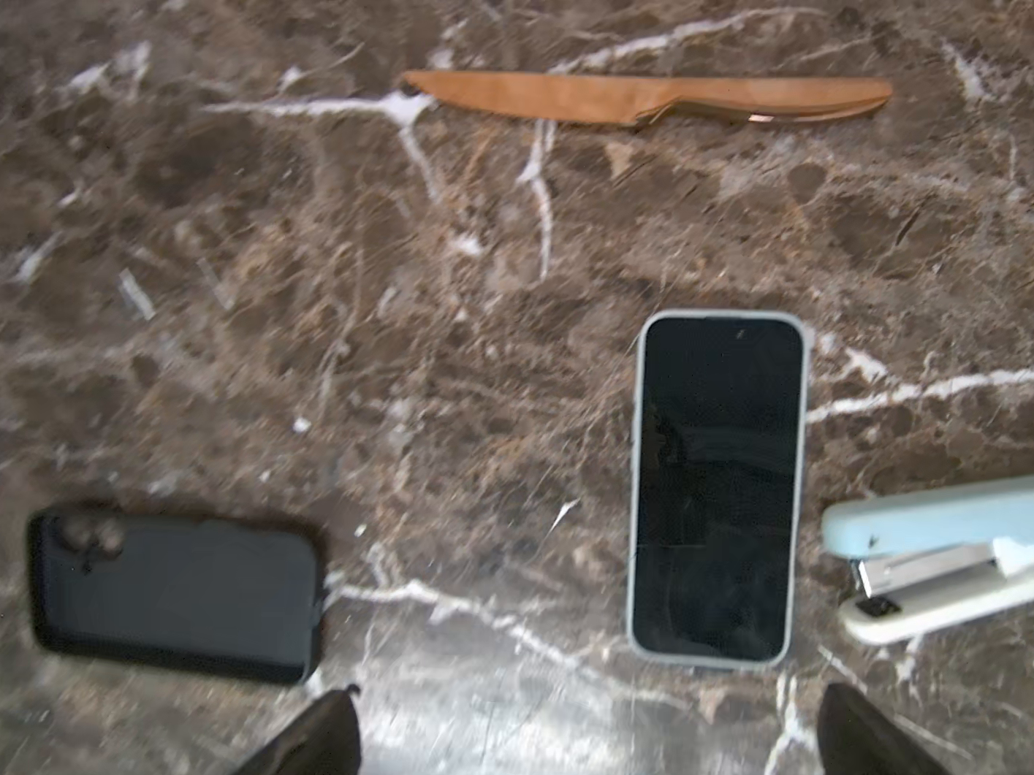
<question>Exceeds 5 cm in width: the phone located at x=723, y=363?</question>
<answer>Yes</answer>
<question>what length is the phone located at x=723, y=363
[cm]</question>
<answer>15.2 cm</answer>
